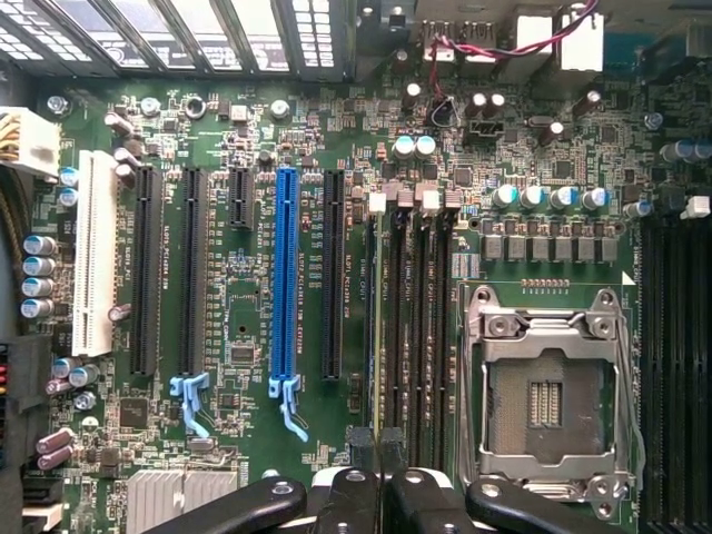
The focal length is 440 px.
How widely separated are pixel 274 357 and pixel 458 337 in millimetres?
82

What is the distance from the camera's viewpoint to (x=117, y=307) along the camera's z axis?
0.185 meters

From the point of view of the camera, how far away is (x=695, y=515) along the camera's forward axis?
0.192 m

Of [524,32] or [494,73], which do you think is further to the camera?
[494,73]

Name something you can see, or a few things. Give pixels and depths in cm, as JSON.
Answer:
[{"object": "ram", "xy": [378, 334], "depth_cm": 19.1}, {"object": "empty CPU socket", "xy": [550, 389], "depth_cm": 19.4}]

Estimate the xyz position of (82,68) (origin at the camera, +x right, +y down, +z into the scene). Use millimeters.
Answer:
(-119, -89, 190)

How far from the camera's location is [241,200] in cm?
18.7

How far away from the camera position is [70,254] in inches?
7.66

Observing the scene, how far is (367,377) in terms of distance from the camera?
19.3 cm

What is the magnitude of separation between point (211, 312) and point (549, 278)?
153mm

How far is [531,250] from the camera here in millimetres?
194

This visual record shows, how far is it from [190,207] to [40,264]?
69 mm

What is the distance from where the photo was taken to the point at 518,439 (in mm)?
192

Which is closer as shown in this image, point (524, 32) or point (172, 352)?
point (524, 32)

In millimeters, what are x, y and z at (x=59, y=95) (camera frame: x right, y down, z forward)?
(-135, -81, 197)

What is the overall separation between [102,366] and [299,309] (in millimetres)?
92

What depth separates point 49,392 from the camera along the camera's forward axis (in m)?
0.181
